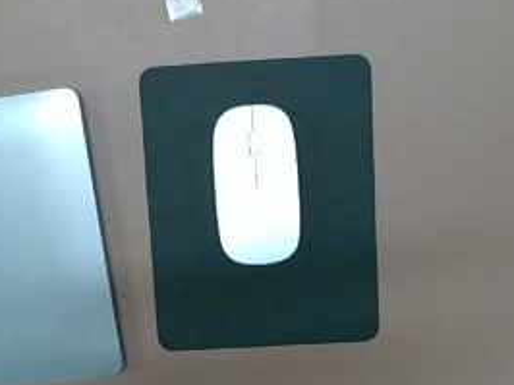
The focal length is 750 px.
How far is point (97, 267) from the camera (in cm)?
53.6
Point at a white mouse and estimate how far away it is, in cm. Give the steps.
Location: (254, 136)
Endpoints: (256, 105), (256, 264)
Apparent span = 264 - 105 = 159 px
True span ≈ 11.3 cm
Distance = focal length × true span / apparent span = 750 × 11.3 / 159 = 53.3 cm
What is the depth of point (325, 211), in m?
0.537
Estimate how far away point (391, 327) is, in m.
0.548
